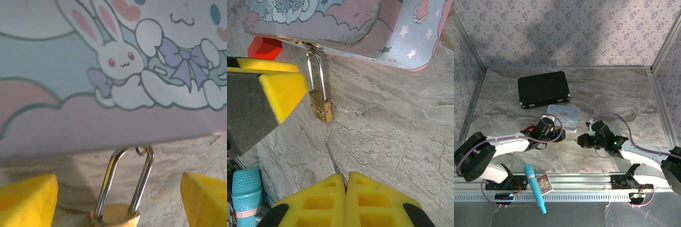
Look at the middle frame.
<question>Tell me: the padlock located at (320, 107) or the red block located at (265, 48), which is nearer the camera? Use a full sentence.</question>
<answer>Of the padlock located at (320, 107) and the red block located at (265, 48), the camera is closer to the padlock.</answer>
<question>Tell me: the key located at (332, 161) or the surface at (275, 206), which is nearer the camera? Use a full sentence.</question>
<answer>Of the key located at (332, 161) and the surface at (275, 206), the camera is closer to the surface at (275, 206).</answer>
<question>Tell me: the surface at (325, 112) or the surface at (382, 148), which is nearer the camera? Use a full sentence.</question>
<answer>Of the surface at (325, 112) and the surface at (382, 148), the camera is closer to the surface at (382, 148).</answer>
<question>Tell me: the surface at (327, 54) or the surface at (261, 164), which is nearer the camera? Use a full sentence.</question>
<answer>Of the surface at (327, 54) and the surface at (261, 164), the camera is closer to the surface at (327, 54).</answer>
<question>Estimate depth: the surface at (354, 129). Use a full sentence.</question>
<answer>The picture puts the surface at (354, 129) at a depth of 7.0 in.</answer>
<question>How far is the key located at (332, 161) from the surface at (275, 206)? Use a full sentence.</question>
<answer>Measured point to point, the key located at (332, 161) and the surface at (275, 206) are 5.3 in apart.</answer>
